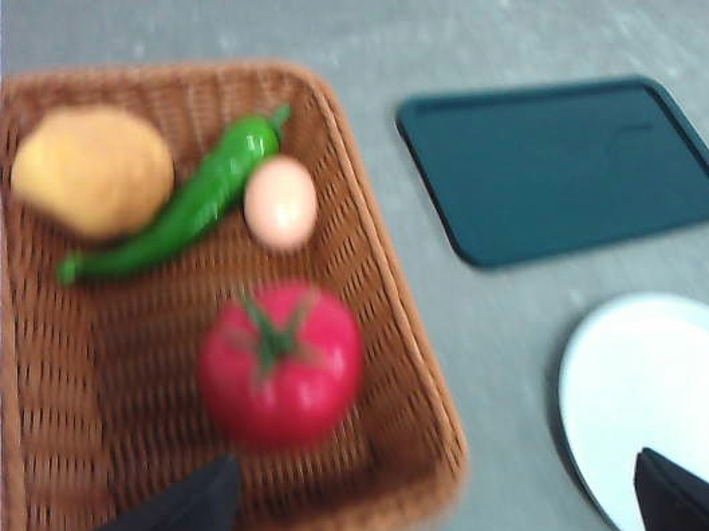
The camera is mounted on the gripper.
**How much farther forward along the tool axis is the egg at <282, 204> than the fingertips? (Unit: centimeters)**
25.6 cm.

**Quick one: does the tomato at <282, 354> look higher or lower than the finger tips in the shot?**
Higher.

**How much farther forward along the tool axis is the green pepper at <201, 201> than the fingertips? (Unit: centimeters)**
25.8 cm.

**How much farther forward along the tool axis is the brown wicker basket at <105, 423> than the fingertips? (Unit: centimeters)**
17.2 cm.

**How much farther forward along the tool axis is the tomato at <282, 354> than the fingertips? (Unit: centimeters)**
15.3 cm.

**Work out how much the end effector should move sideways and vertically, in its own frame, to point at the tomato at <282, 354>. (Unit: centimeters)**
Left 7.3 cm / down 4.1 cm.

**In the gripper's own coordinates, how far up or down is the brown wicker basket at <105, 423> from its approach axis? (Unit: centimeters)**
Down 8.8 cm.

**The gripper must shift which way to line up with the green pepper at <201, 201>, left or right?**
Left.

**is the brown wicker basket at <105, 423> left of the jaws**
Yes.

